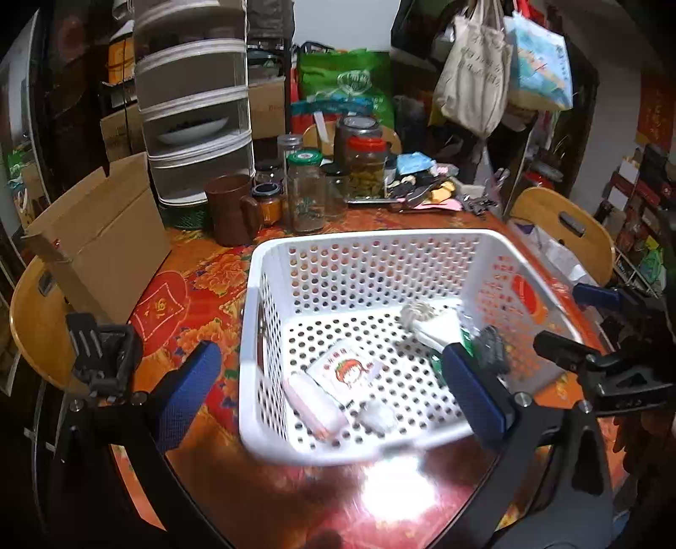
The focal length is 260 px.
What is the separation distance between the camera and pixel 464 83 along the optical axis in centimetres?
61.7

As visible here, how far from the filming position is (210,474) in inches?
8.03

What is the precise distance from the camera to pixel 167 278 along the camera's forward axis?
439 mm

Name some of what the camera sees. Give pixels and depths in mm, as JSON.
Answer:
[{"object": "white perforated basket", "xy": [363, 270], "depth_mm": 348}, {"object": "tomato-face cartoon", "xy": [347, 374], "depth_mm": 296}, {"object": "pale pink roll", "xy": [315, 408], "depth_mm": 260}, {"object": "small white wad", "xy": [377, 416], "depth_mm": 251}]

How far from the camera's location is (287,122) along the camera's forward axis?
852mm

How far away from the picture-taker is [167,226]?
57.1cm

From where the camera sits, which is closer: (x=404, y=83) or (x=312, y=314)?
(x=312, y=314)

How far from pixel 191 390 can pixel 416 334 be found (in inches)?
10.51

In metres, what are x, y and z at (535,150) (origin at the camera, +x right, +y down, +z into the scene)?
(1.953, -1.118, 1.712)

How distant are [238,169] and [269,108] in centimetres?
46.3

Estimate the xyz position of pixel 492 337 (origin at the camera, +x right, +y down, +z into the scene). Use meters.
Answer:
(0.217, 0.093, 0.293)

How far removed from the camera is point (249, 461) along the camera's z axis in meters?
0.225

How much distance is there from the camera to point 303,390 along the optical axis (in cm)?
27.6

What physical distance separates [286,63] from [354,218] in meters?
0.695

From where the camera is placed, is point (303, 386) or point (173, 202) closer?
point (303, 386)

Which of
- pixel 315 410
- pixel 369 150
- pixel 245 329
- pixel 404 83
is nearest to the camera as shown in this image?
pixel 245 329

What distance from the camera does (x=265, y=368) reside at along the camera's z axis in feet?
0.711

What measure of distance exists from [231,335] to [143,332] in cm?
16.7
